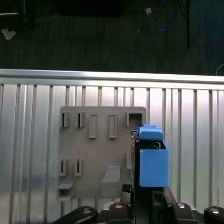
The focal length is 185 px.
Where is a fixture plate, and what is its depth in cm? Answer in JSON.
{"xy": [103, 149], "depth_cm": 43.8}
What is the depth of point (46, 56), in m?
1.255
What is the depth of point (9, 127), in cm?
43.7
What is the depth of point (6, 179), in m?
0.432
